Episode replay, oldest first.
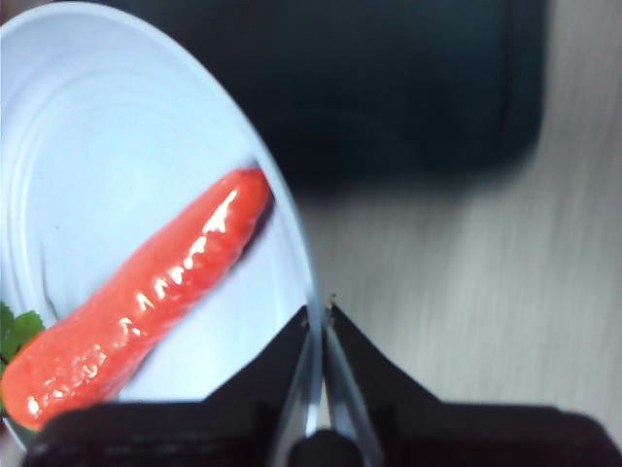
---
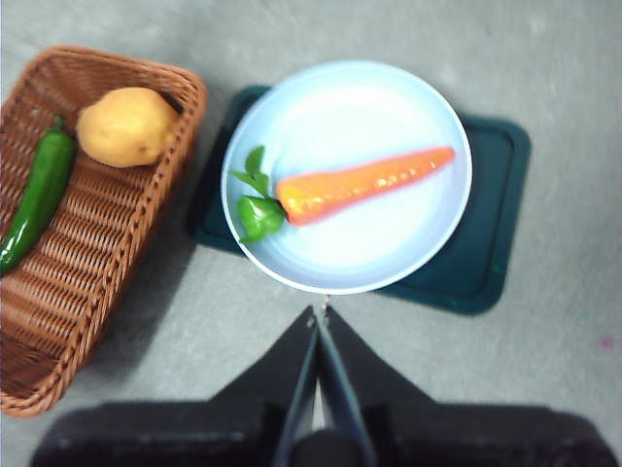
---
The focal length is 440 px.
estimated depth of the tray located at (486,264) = 13 inches
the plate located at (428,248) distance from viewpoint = 13 inches
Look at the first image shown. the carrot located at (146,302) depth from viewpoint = 6 inches
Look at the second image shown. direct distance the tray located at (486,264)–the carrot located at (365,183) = 4 inches
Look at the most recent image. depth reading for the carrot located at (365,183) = 13 inches
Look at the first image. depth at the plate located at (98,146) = 7 inches
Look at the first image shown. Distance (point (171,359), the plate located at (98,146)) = 4 inches
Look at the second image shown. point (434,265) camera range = 13 inches
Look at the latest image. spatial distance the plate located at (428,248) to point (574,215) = 5 inches
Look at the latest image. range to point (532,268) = 13 inches
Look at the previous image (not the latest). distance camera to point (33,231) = 8 inches
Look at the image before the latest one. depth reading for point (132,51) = 6 inches
